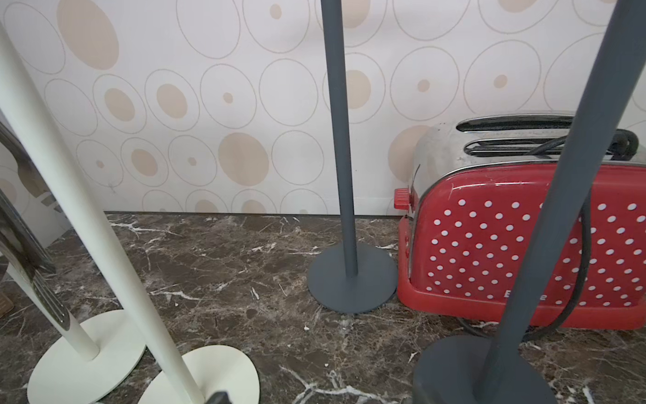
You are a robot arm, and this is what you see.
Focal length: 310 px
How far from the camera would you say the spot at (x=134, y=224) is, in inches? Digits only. 26
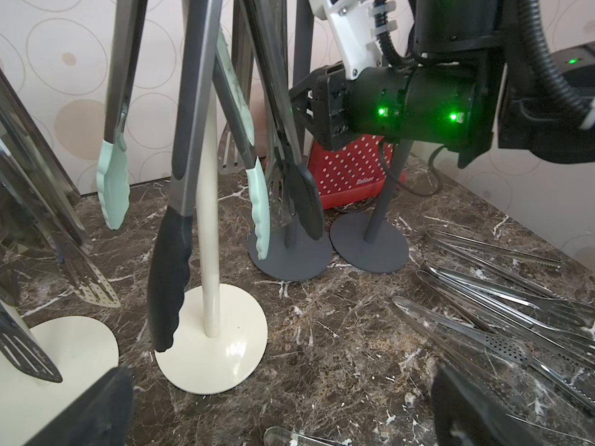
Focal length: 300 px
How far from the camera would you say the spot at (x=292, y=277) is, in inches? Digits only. 18
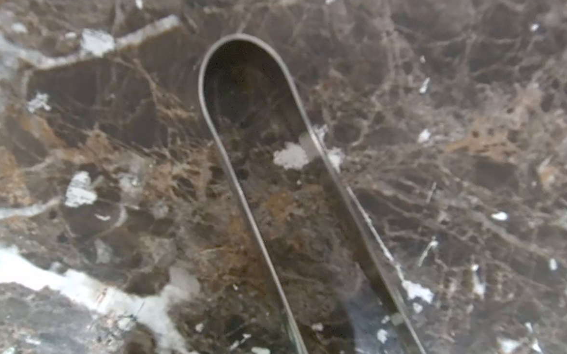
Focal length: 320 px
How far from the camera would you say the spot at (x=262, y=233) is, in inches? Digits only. 4
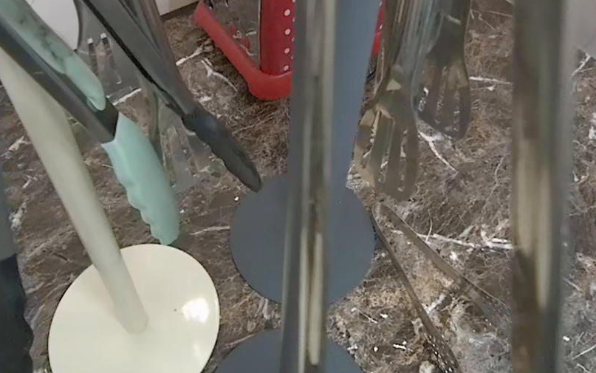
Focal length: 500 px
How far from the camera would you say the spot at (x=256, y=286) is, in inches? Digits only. 18
